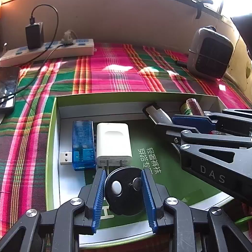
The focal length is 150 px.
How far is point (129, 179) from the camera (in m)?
0.113
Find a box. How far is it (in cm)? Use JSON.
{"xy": [51, 139], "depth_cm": 12.0}
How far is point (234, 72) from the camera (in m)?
0.464
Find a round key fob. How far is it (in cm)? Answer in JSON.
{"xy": [124, 194], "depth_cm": 10.8}
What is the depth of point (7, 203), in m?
0.101
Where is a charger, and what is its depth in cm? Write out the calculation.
Location: (114, 143)
Edge pixels: (96, 146), (130, 144)
Apparent span = sqrt((130 - 96)^2 + (146 - 144)^2) = 34 px
Physical span: about 3.2 cm
Distance = focal length * physical span / apparent span = 150 * 3.2 / 34 = 14.1 cm
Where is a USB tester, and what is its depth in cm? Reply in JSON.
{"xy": [82, 144], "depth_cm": 13.6}
